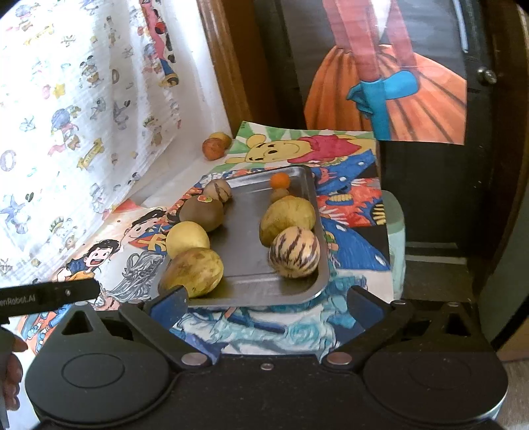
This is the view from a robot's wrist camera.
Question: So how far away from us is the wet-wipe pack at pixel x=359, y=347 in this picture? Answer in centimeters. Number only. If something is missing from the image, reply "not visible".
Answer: not visible

Question: Give a pixel on a metal tray, and its distance along the optical axis in centimeters. If something is missing from the image, reply "not visible".
Answer: x=251, y=212, 37.3 centimeters

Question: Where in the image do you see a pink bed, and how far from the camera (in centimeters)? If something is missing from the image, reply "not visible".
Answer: not visible

Question: Where in the image do you see a yellow round fruit, and how far from the camera (in centimeters)? If something is missing from the image, reply "not visible".
Answer: x=187, y=240, 27.5 centimeters

Question: Give the pixel coordinates of a yellow-green fruit. If something is missing from the image, reply "not visible".
Answer: x=287, y=218

